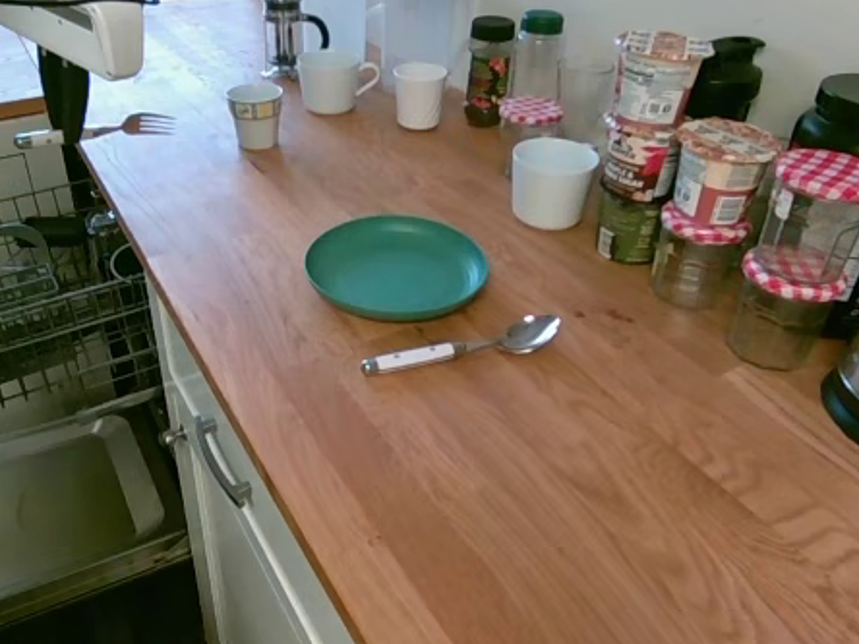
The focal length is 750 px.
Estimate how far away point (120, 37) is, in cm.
67.5
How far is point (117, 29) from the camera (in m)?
0.670
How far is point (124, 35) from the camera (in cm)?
67.8
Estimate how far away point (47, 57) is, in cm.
75.0
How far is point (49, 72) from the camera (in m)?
0.757
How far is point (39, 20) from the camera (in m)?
0.724
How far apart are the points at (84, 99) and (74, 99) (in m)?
0.012
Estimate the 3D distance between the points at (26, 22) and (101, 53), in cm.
12.0
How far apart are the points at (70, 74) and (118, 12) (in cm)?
10.5
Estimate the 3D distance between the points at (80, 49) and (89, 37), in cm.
2.1
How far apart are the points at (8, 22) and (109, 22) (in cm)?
16.8
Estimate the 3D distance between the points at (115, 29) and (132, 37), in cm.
2.0
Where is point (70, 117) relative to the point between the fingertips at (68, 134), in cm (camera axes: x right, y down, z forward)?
1.1, -1.3, -2.5
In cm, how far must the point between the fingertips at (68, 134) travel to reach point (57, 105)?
3.4
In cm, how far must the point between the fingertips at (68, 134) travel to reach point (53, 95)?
4.5
